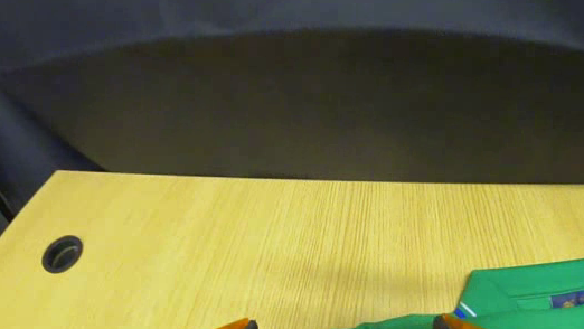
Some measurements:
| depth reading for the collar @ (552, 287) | 23 cm |
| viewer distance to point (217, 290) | 32 cm |
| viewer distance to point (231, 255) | 35 cm |
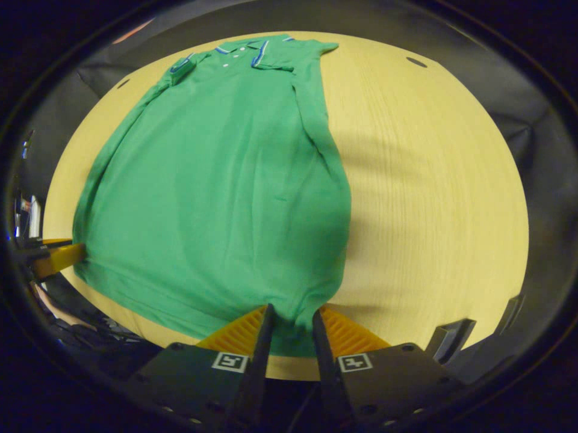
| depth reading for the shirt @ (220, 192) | 15 cm |
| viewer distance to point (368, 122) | 16 cm |
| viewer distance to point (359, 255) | 14 cm |
